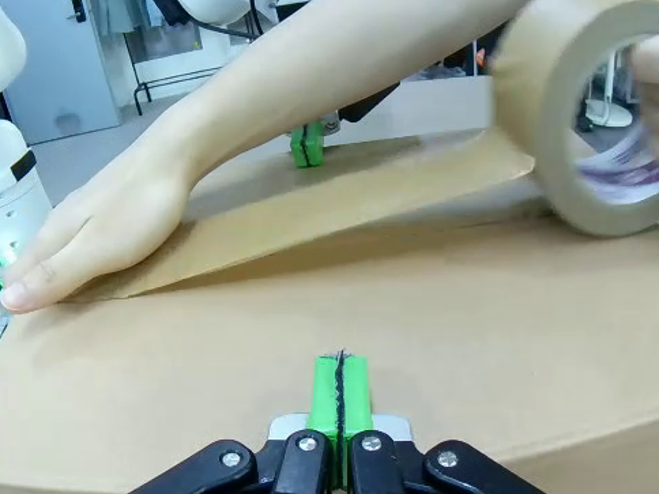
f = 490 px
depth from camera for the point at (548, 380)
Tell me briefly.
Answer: From where the picture was taken, the point at (548, 380) is about 15.8 cm away.
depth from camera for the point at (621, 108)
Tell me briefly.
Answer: From where the picture was taken, the point at (621, 108) is about 272.9 cm away.
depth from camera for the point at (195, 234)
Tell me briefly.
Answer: From where the picture was taken, the point at (195, 234) is about 25.0 cm away.
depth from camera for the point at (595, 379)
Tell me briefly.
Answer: From where the picture was taken, the point at (595, 379) is about 15.4 cm away.
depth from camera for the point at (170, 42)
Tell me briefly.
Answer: From where the picture was taken, the point at (170, 42) is about 379.7 cm away.
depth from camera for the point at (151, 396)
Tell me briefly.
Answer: From where the picture was taken, the point at (151, 396) is about 17.4 cm away.
